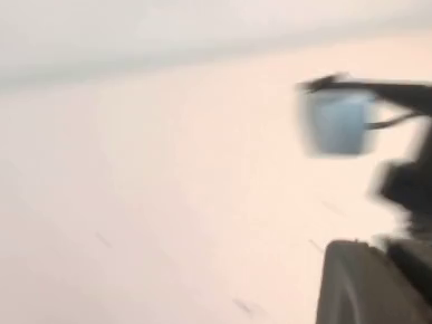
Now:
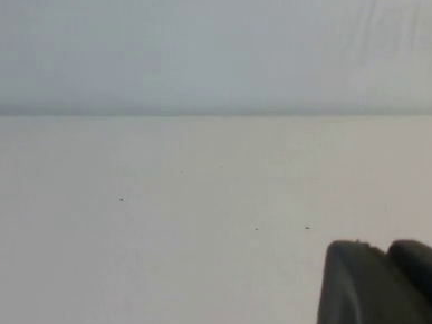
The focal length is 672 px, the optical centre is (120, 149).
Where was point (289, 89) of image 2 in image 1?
[72, 54]
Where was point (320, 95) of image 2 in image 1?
[104, 56]
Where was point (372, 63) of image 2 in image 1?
[148, 21]
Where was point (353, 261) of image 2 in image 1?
on the gripper
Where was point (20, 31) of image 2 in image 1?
out of view
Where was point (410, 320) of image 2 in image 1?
on the gripper
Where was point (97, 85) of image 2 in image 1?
out of view
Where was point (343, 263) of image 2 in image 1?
on the gripper
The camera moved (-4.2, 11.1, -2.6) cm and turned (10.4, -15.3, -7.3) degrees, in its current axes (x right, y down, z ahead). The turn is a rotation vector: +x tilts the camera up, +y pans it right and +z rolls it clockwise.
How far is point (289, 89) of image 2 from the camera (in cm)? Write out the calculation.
Match in image 1: (72, 54)
Lens distortion: small
Without the rotation = (72, 54) rotated by (-10.4, 15.3, 7.3) degrees = (258, 183)
Disparity in y = 183 − 89 = 94 px
Pixels from centre = 183 − 149 = 34 px
Depth = (focal length × move down − pixels from centre × move ahead) / disparity = (672 × 11.1 − 34 × (-2.6)) / 94 = (7459.2 − (-88.4)) / 94 = 7547.6 / 94 = 80.3 cm
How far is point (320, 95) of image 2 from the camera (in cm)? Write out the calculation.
Match in image 1: (104, 56)
Lens distortion: small
Without the rotation = (104, 56) rotated by (-10.4, 15.3, 7.3) degrees = (291, 188)
Disparity in y = 188 − 95 = 93 px
Pixels from centre = 188 − 149 = 39 px
Depth = (focal length × move down − pixels from centre × move ahead) / disparity = (672 × 11.1 − 39 × (-2.6)) / 93 = (7459.2 − (-101.4)) / 93 = 7560.6 / 93 = 81.3 cm
